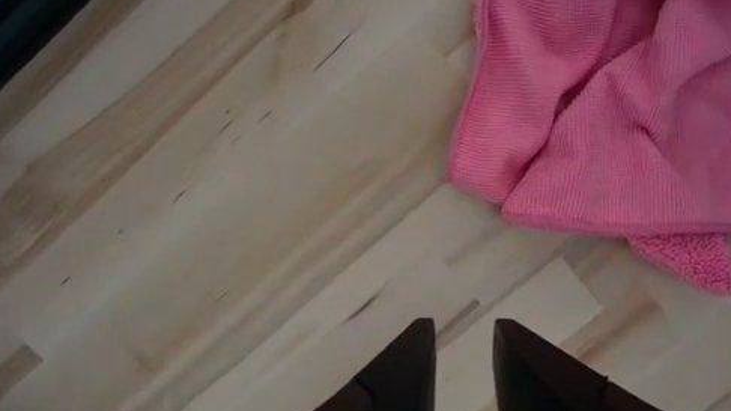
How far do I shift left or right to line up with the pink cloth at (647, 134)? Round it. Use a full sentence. To be in line with the pink cloth at (647, 134), the fingertips should slide 4 inches right.
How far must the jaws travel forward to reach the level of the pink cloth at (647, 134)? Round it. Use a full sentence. Along the gripper's pointing direction, the pink cloth at (647, 134) lies ahead of the fingertips by 6 inches.
